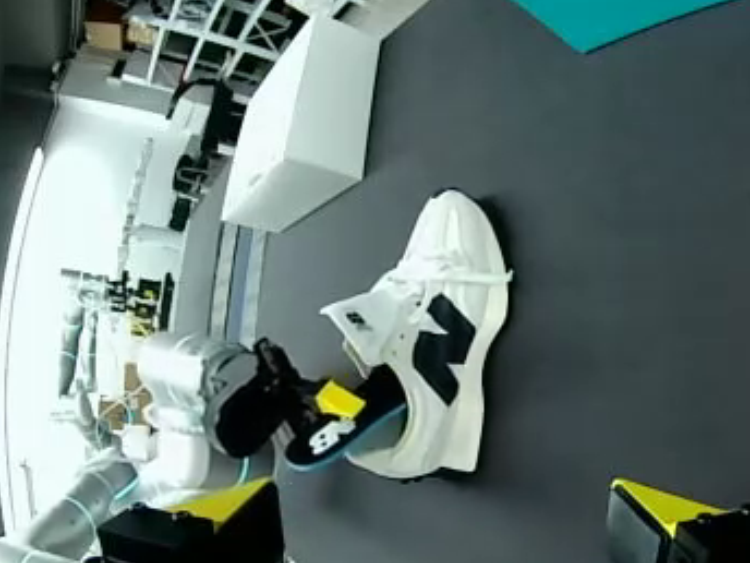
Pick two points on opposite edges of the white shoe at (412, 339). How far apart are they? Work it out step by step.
True size ≈ 14.7 cm
Edges: (348, 351), (504, 322)
Size in pixels = sqrt((504 - 348)^2 + (351 - 322)^2) = 159 px
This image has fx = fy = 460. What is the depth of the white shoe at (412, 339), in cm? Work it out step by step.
Depth = focal length * true size / size in pixels = 460 * 14.7 / 159 = 42.5 cm
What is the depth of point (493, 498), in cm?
42.2
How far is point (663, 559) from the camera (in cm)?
7.4
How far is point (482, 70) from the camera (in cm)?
50.8
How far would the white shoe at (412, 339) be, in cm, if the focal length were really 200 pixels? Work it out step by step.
Depth = focal length * true size / size in pixels = 200 * 14.7 / 159 = 18.5 cm
